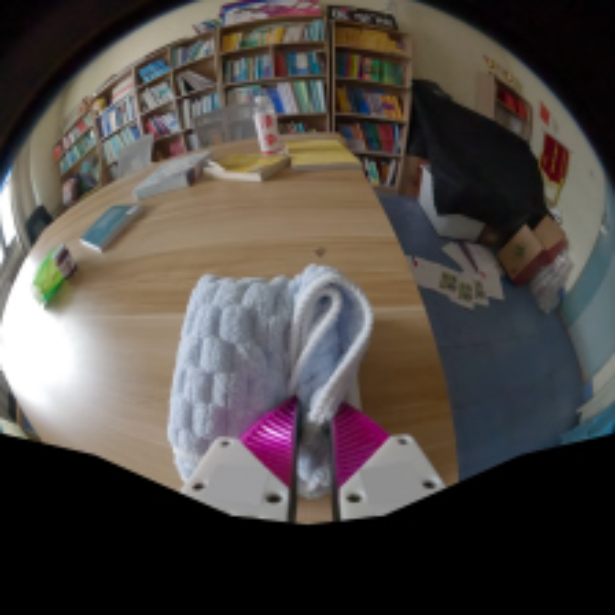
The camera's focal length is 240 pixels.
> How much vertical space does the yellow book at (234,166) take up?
It's 4.2 cm tall.
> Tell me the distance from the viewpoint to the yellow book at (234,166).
Somewhere near 55.0 cm.
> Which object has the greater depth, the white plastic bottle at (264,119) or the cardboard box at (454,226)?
The cardboard box is the farther one.
